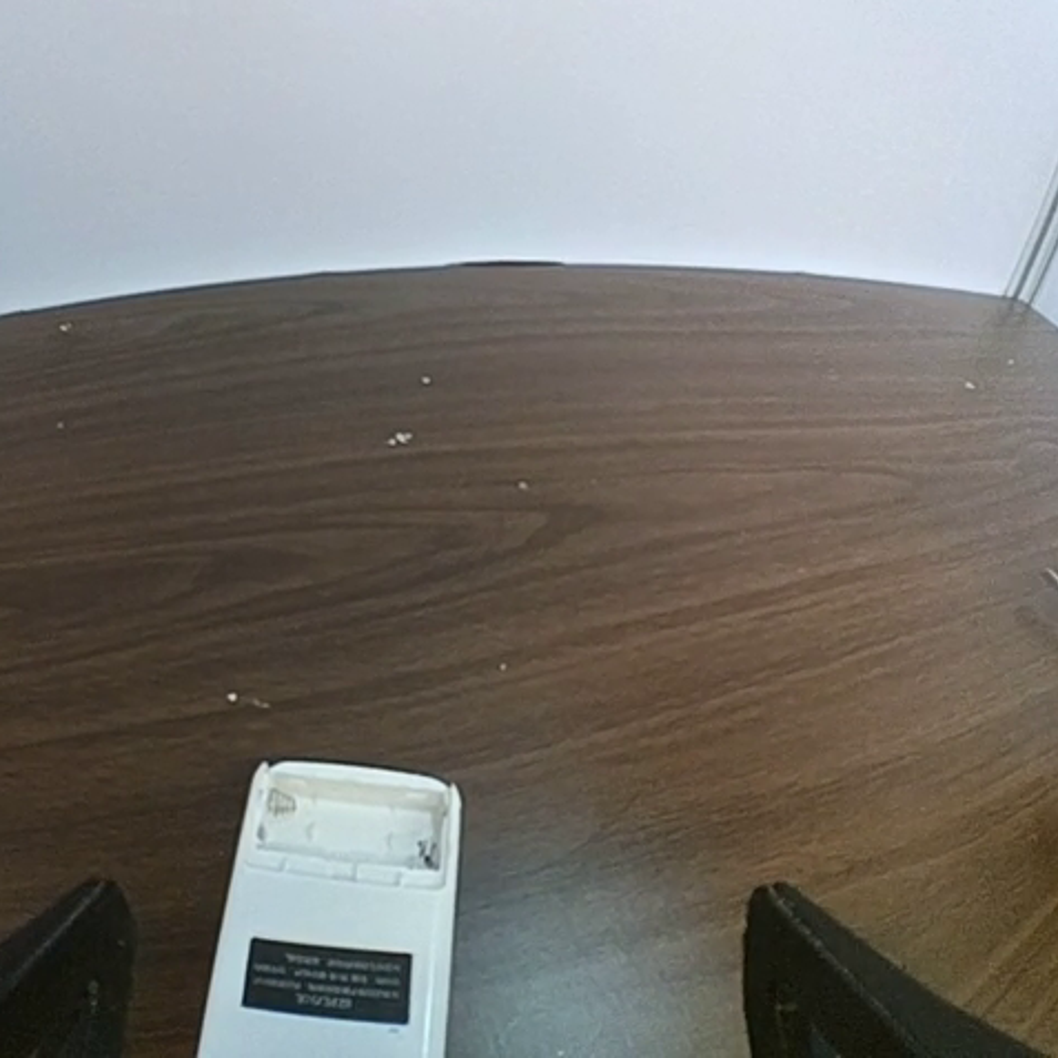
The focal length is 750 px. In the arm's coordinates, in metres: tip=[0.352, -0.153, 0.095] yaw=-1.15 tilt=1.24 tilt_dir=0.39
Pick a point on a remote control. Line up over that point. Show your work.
Remote control: pixel (333, 928)
Going straight down, the gripper lands at: (413, 1020)
Offset right in the image ≈ -0.018 m
Offset up in the image ≈ 0.021 m
Image right, in the arm's axes = (cos(yaw), sin(yaw)) = (cos(-1.15), sin(-1.15)) = (0.408, -0.913)
Image up, in the arm's axes = (-sin(yaw), cos(yaw)) = (0.913, 0.408)
Move = offset right · image right + offset up · image up = -0.018 · (0.408, -0.913) + 0.021 · (0.913, 0.408) = (0.012, 0.025) m
Goal = tip + move = (0.352, -0.153) + (0.012, 0.025) = (0.364, -0.128) m
Distance to move = √(0.012² + 0.025²) = 0.028 m
Already lined up (within 0.02 m)? 0.028 ≥ 0.02, so no
